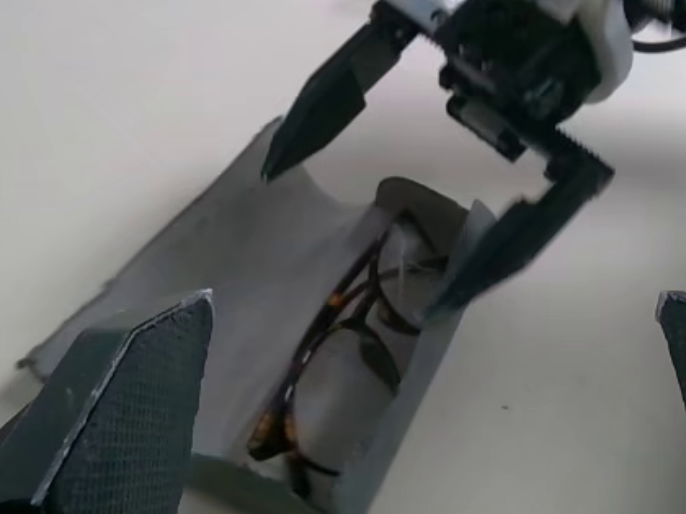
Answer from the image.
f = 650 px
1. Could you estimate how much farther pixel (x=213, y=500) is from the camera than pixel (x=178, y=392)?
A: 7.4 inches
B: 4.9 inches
B
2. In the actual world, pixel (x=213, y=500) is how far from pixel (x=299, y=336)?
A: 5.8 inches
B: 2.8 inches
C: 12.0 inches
B
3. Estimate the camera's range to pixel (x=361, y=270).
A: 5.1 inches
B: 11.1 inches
B
